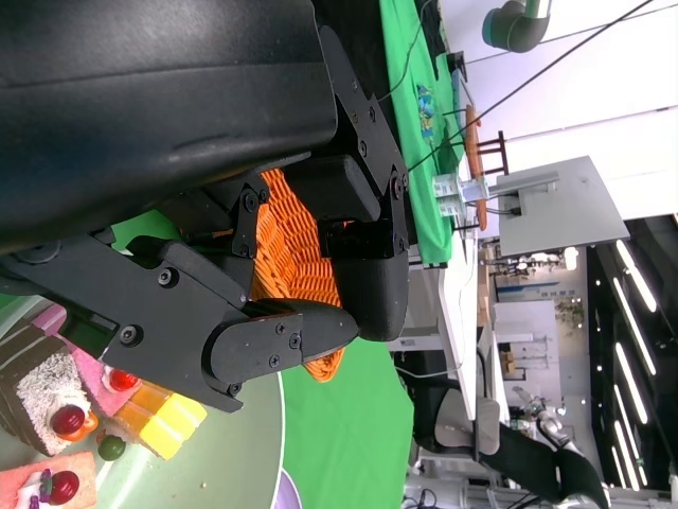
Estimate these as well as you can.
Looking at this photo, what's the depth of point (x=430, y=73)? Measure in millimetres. The camera is 1089 mm from point (x=430, y=73).
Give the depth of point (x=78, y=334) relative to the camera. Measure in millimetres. Close to 79 mm.
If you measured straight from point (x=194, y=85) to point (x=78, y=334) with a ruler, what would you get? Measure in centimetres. I get 5.2 cm.
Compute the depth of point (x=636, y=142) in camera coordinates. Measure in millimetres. 1809 mm or so.
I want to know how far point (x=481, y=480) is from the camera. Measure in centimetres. 242.1 cm, roughly.
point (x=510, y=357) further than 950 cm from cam no
